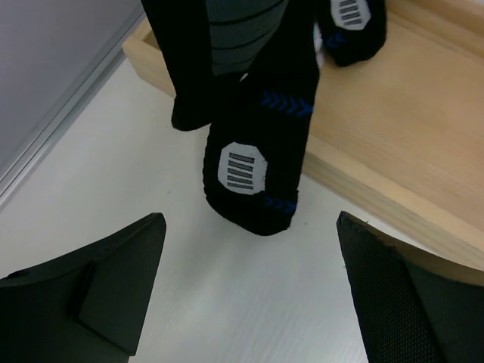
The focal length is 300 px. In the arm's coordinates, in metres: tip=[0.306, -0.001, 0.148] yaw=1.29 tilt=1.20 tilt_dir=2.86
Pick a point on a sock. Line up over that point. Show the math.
Sock: pixel (352, 24)
Where the gripper would land: (247, 249)
Error right in the image ≈ 0.108 m
Error up in the image ≈ 0.224 m
Image right, in the arm's axes = (cos(yaw), sin(yaw)) = (cos(1.29), sin(1.29)) = (0.277, 0.961)
Image up, in the arm's axes = (-sin(yaw), cos(yaw)) = (-0.961, 0.277)
Move = error right × image right + error up × image up = 0.108 × (0.277, 0.961) + 0.224 × (-0.961, 0.277) = (-0.185, 0.166) m
New position = tip + move = (0.306, -0.001) + (-0.185, 0.166) = (0.121, 0.165) m
Distance to move = √((-0.185)² + 0.166²) = 0.249 m
Already lined up (within 0.02 m)? 0.249 ≥ 0.02, so no
